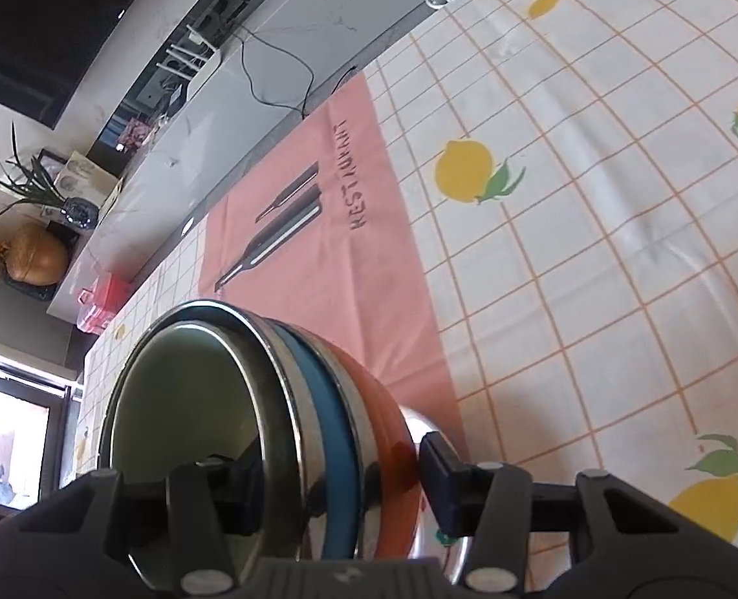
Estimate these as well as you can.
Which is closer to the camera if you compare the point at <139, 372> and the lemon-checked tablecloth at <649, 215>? The point at <139, 372>.
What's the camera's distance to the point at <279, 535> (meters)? 0.101 m.
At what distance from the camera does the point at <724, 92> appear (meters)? 0.213 m.
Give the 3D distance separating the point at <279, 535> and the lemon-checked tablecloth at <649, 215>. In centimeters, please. 23.7 cm.
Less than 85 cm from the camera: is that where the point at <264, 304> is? Yep.
